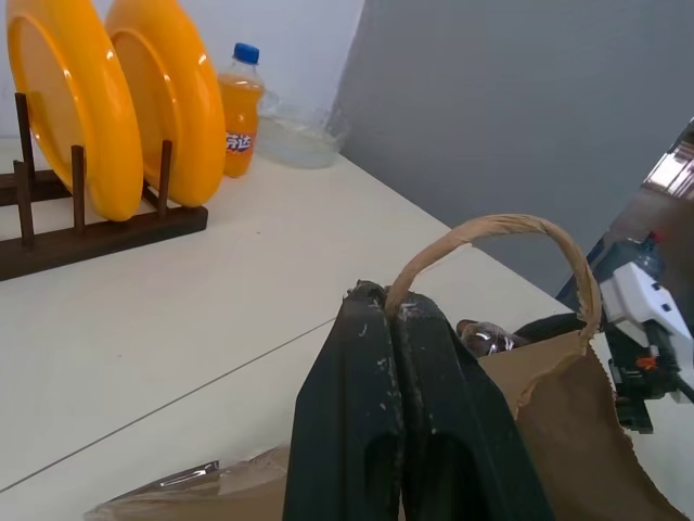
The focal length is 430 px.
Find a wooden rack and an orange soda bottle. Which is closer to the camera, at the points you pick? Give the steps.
Wooden rack: at (88, 232), depth ≈ 34.8 cm
Orange soda bottle: at (241, 109), depth ≈ 47.6 cm
Depths: 34.8 < 47.6
Closer to the camera: wooden rack
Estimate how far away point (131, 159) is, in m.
0.308
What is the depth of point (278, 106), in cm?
67.8
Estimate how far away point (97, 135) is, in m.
0.297
